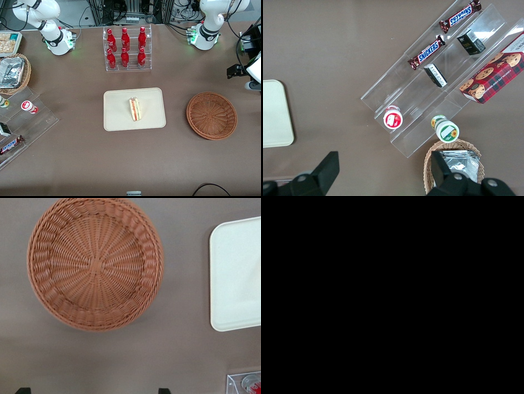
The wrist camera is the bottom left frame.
Query: Determine whether the basket at (95, 260) is wider than 14 centimeters. Format: JSON
Result: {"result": true}
Query: What's the camera depth reading for the tray at (239, 270)? Report lengths in cm. Format: JSON
Result: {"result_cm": 52.1}
